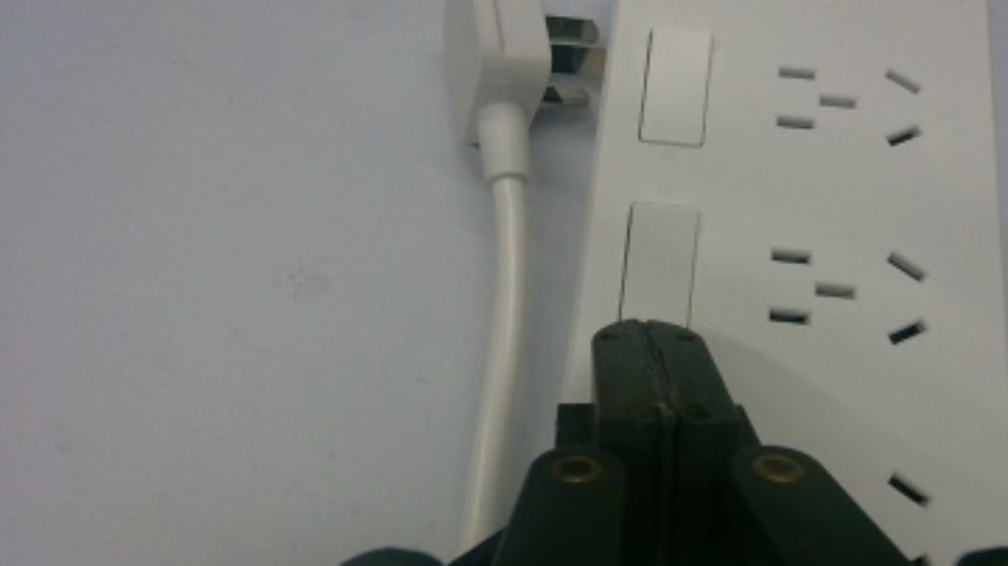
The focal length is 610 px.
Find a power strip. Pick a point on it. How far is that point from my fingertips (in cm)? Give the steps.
Where the fingertips would meet: at (637, 382), depth ≈ 11.2 cm
Power strip: at (793, 225), depth ≈ 12.3 cm
Forward = object depth - fingertip depth = 12.3 - 11.2 = 1.1 cm
Right of the fingertips ≈ 3.3 cm
Down from the fingertips ≈ -3.1 cm
Straight-line distance = sqrt(forward^2 + right^2 + down^2) = sqrt(1.1^2 + 3.3^2 + (-3.1)^2) = 4.7 cm
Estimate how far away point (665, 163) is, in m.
0.127
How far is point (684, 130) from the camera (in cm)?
12.9
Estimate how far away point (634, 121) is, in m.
0.130
